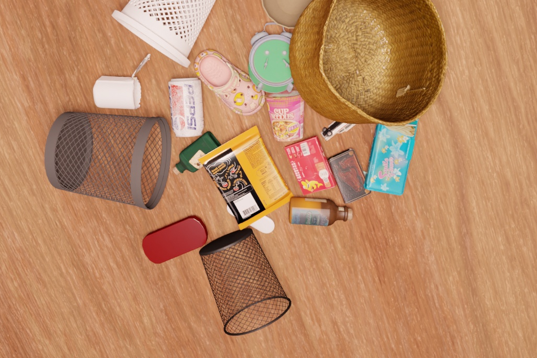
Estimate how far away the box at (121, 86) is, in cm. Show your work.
Edge pixels: (96, 105), (150, 53)
Physical size ≈ 17.9 cm
Size in the image = √((150 − 96)² + (105 − 53)²) = 75 px
Focal length ≈ 480 px
Depth = focal length × physical size / size in the image = 480 × 17.9 / 75 = 114.6 cm
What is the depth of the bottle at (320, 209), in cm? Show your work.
Edge pixels: (289, 210), (352, 213)
Physical size ≈ 15.9 cm
Size in the image = √((352 − 289)² + (213 − 210)²) = 63 px
Depth = focal length × physical size / size in the image = 480 × 15.9 / 63 = 121.1 cm
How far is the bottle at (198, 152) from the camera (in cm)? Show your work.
Edge pixels: (174, 172), (216, 138)
Physical size ≈ 13.4 cm
Size in the image = √((216 − 174)² + (172 − 138)²) = 54 px
Depth = focal length × physical size / size in the image = 480 × 13.4 / 54 = 119.1 cm
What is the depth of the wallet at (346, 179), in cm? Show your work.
Edge pixels: (340, 153), (358, 199)
Physical size ≈ 12.3 cm
Size in the image = √((358 − 340)² + (199 − 153)²) = 49 px
Depth = focal length × physical size / size in the image = 480 × 12.3 / 49 = 120.5 cm
